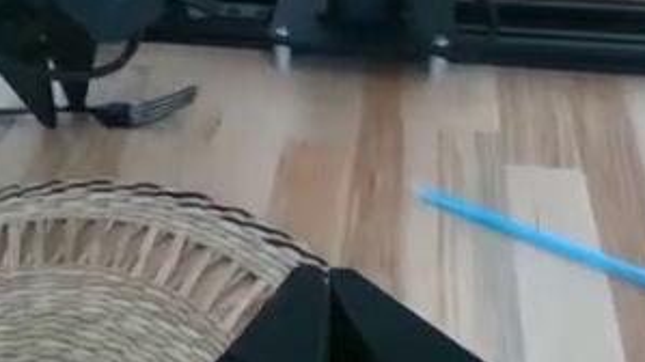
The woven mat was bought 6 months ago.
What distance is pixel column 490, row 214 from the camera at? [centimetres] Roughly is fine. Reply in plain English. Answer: The photo places pixel column 490, row 214 at a depth of 38 cm.
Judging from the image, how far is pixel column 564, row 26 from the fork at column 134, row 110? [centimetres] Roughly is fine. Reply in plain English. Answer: Measured in 3D, the distance from pixel column 564, row 26 to the fork at column 134, row 110 is 31 cm.
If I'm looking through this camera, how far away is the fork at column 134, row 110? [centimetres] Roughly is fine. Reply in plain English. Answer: The scene depth at the fork at column 134, row 110 is 44 cm.
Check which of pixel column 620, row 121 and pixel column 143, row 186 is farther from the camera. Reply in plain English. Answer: Of pixel column 620, row 121 and pixel column 143, row 186, the one sitting further away is pixel column 620, row 121.
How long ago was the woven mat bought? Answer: 6 months ago
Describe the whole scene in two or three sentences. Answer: A wooden surface with strips of lighter and darker wood holds a round woven mat at the lower left and a thin blue stick-like object at the right. A fork lies at the upper left beside a dark gripper-like part, and black equipment runs along the top edge. The dark tip of the camera's own gripper shows at the bottom.
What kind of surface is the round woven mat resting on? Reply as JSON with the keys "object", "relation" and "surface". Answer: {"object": "round woven mat", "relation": "on", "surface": "wooden tabletop"}
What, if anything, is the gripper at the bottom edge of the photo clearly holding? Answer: Nothing that can be seen
